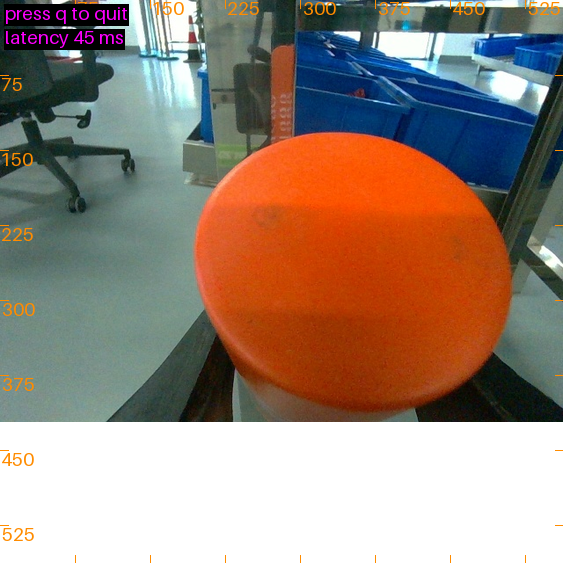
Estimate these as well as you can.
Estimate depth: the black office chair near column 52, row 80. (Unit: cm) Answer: Approximately 112.5cm.
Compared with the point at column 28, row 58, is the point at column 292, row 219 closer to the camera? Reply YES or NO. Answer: YES
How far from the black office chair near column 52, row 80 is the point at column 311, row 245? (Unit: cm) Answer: It comes to 137.5cm.
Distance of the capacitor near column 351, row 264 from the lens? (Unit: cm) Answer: Depth: 6.6cm.
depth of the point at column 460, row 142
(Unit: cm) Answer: It's roughly 85.6cm from the lens.
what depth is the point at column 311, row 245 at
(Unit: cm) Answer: 6.6cm from the camera.
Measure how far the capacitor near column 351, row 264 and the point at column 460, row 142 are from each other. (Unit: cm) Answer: Just about 90.9cm.
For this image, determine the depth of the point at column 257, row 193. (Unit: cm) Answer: Approximately 6.9cm.
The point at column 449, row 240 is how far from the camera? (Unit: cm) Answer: I'd say 6.7cm.
